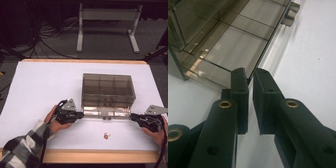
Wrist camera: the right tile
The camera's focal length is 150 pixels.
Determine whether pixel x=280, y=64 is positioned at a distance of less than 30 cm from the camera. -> yes
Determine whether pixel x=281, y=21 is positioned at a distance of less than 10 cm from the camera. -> no
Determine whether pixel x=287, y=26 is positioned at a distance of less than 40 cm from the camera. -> yes
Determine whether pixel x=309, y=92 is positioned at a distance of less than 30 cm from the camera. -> yes
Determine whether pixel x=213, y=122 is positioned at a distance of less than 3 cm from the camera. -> no
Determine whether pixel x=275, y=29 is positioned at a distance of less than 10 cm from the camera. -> no
